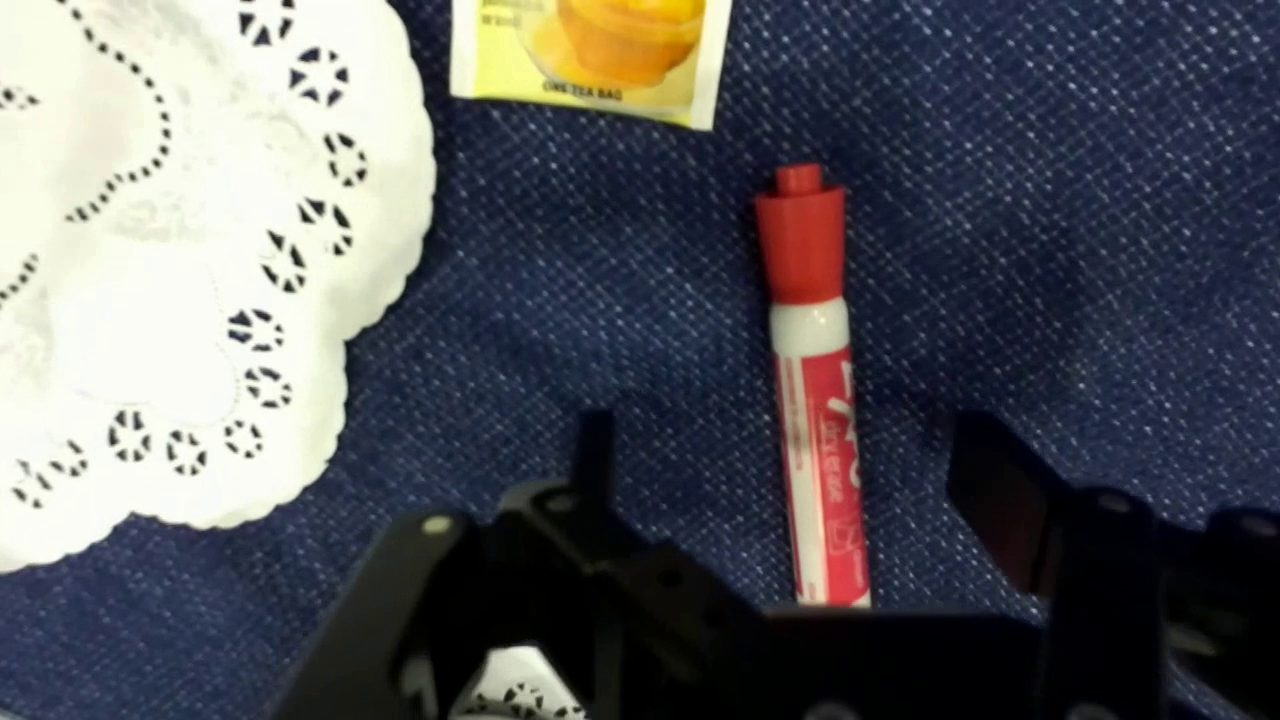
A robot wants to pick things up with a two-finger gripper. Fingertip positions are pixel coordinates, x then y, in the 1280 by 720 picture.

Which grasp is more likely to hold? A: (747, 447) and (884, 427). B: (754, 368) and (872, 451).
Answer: A

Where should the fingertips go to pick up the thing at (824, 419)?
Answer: [[739, 423], [891, 397]]

